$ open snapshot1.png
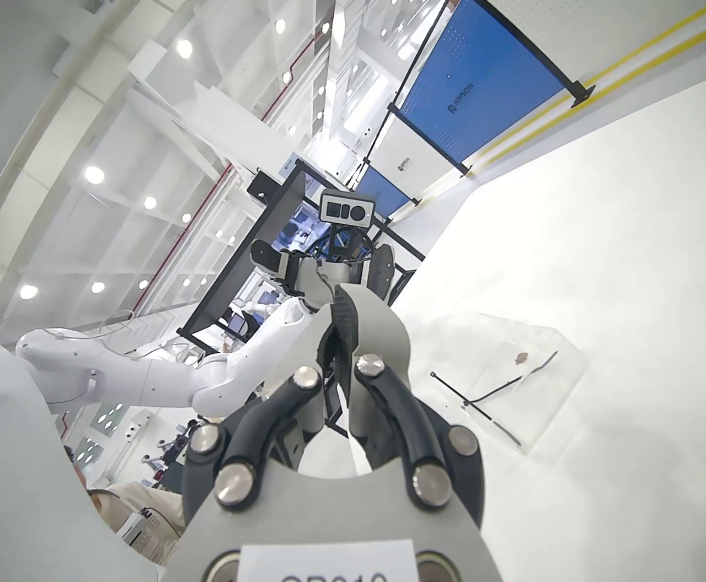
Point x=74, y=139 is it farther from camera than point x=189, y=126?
no
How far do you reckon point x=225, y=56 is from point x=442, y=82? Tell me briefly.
Around 2.82 metres, point to point.
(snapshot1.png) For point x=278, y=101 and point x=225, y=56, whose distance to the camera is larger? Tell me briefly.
Looks like point x=278, y=101.
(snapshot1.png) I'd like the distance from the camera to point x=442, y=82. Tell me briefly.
Roughly 1.54 metres from the viewpoint.
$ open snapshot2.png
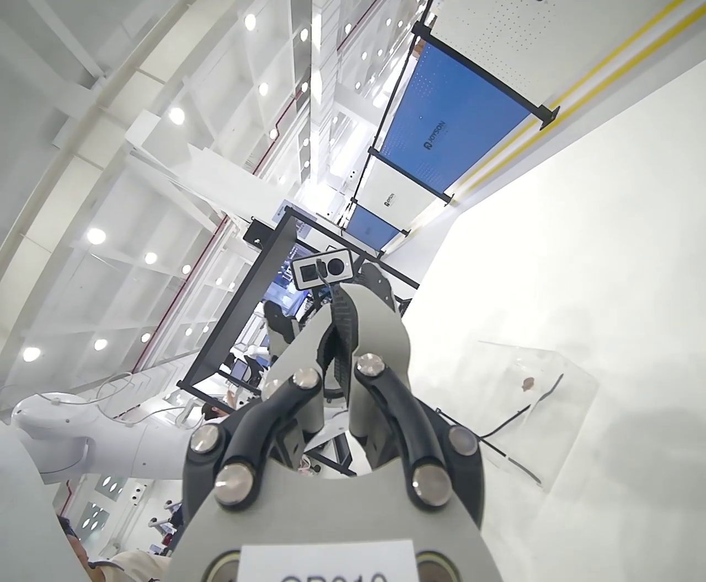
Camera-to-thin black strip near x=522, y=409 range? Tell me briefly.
About 0.23 metres.
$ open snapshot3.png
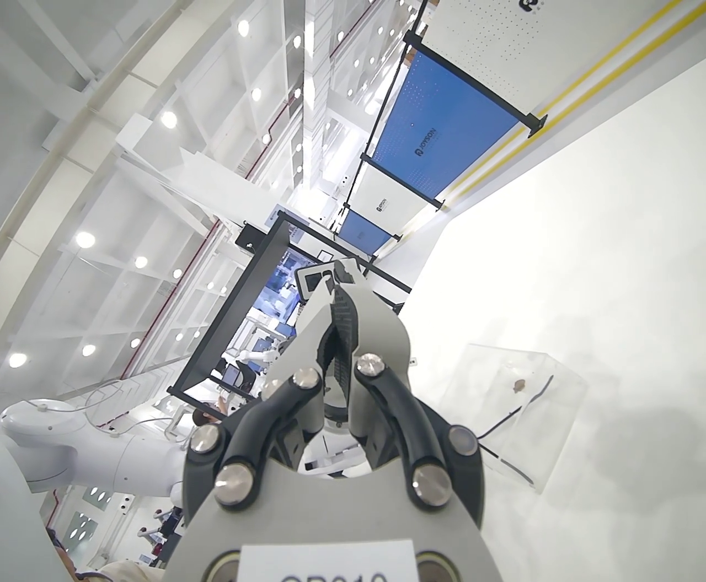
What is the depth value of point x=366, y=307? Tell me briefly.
About 0.10 metres.
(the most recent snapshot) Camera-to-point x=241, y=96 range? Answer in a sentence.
It's about 3.60 metres away.
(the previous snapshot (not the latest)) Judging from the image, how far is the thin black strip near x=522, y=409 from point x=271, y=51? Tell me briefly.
5.00 metres
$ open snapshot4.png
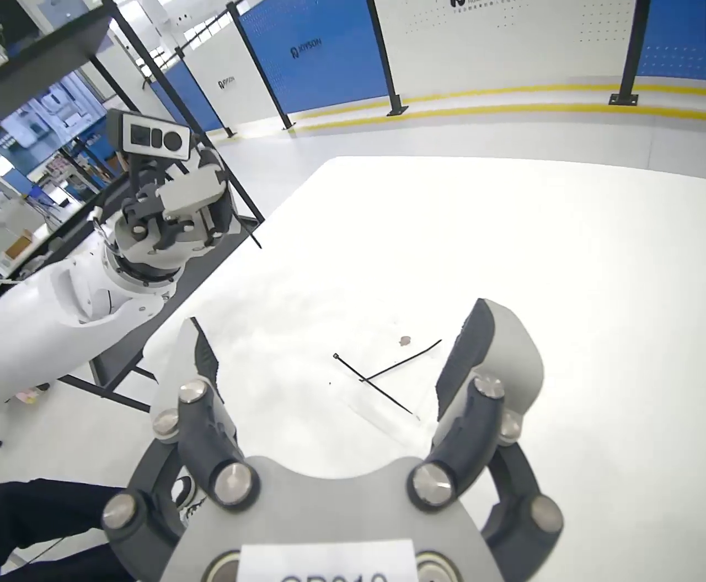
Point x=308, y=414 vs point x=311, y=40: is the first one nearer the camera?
yes
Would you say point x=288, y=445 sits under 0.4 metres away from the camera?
yes
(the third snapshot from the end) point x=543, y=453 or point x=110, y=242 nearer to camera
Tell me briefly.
Going with point x=543, y=453.
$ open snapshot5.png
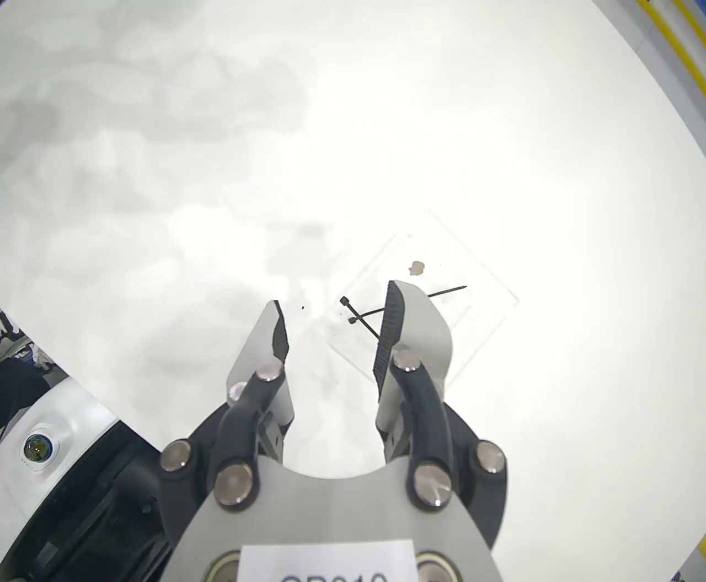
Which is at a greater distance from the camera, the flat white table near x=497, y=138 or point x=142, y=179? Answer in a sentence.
I think the flat white table near x=497, y=138.
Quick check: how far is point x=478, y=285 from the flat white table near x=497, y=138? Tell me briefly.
Somewhere around 0.13 metres.
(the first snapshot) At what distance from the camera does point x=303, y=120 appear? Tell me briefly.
About 4.56 metres.
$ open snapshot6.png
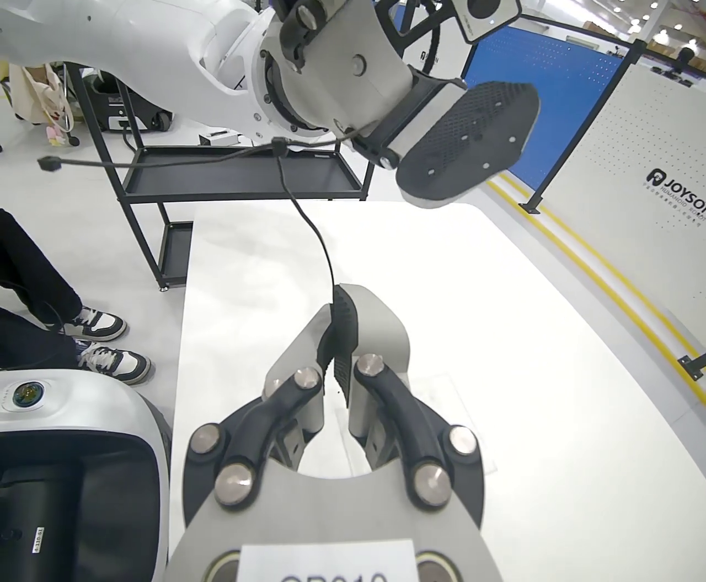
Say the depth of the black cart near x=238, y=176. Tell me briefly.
About 0.86 metres.
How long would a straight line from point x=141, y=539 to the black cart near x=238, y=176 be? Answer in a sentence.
The distance is about 0.89 metres.
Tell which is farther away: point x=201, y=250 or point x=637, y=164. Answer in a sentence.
Point x=637, y=164 is further.
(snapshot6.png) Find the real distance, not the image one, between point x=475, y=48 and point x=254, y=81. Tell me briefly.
Around 1.92 metres.
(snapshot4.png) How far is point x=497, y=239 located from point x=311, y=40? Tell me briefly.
roughly 1.72 metres
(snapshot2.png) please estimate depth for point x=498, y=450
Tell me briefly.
Depth: 0.23 metres.
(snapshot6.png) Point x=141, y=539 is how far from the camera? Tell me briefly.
Depth: 0.38 metres.
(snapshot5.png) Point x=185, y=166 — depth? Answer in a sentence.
That's 0.20 metres.
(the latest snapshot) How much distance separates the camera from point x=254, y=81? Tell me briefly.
About 0.18 metres.
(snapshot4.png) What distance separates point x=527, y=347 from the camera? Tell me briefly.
Somewhere near 0.08 metres.
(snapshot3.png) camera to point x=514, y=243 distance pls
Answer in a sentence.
Point x=514, y=243 sits about 0.37 metres away.
